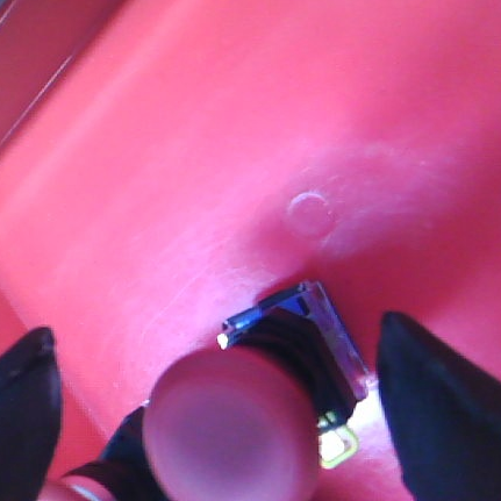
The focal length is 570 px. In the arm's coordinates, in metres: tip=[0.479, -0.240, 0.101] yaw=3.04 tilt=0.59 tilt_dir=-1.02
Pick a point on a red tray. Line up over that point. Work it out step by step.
Red tray: at (183, 131)
Going straight down, the gripper lands at: (226, 365)
Error right in the picture: about -0.041 m
Error up in the picture: about 0.066 m
Picture right, in the arm's axes = (cos(yaw), sin(yaw)) = (cos(3.04), sin(3.04)) = (-0.995, 0.101)
Picture up, in the arm's axes = (-sin(yaw), cos(yaw)) = (-0.101, -0.995)
Move = error right * picture right + error up * picture up = -0.041 * (-0.995, 0.101) + 0.066 * (-0.101, -0.995) = (0.034, -0.070) m
Target = tip + move = (0.479, -0.240) + (0.034, -0.070) = (0.513, -0.310) m
Distance to move = sqrt(0.034^2 + (-0.070)^2) = 0.078 m
Already lined up (within 0.02 m)? 0.078 >= 0.02, so no
